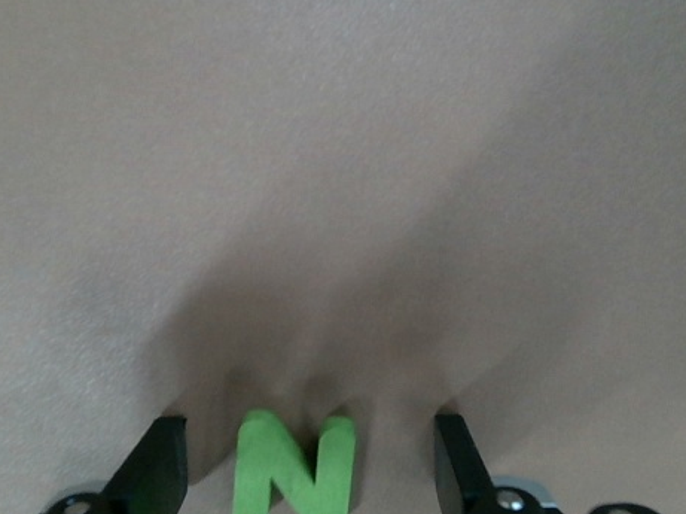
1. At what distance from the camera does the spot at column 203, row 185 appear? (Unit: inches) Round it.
Approx. 6 inches
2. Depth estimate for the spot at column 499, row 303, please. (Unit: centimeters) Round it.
Approx. 15 centimeters
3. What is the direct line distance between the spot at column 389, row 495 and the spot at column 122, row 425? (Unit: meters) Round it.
Approx. 0.07 meters
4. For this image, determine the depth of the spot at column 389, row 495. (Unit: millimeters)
Approx. 157 millimeters
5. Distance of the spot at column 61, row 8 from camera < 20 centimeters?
Yes
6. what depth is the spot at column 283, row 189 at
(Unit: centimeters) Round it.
Approx. 14 centimeters
